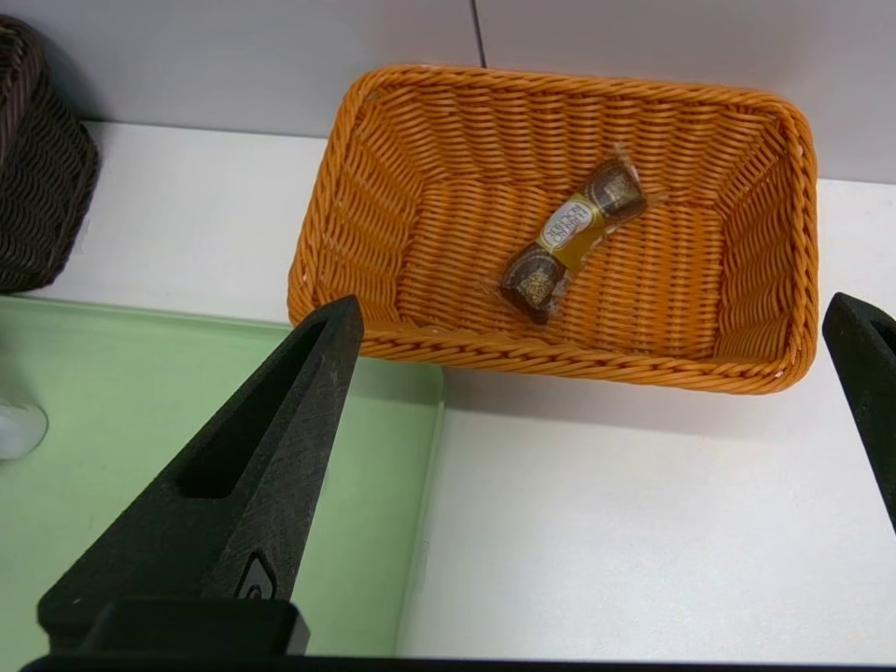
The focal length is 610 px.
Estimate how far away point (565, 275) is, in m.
0.40
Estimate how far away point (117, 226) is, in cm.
46.6
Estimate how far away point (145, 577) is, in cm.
6.2
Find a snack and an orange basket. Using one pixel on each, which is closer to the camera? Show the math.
Snack: at (576, 234), depth ≈ 39.0 cm
Orange basket: at (552, 363), depth ≈ 32.2 cm
Comparison: 32.2 < 39.0
Answer: orange basket
